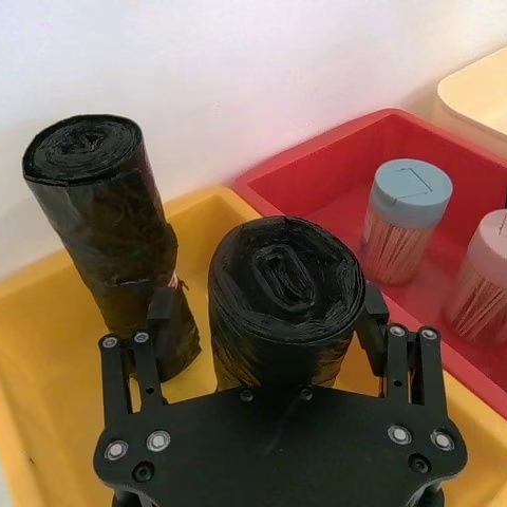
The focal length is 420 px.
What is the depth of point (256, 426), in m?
0.106
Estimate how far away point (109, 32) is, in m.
0.205
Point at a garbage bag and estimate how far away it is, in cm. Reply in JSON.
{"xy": [88, 173], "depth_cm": 15.0}
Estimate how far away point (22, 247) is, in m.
0.243
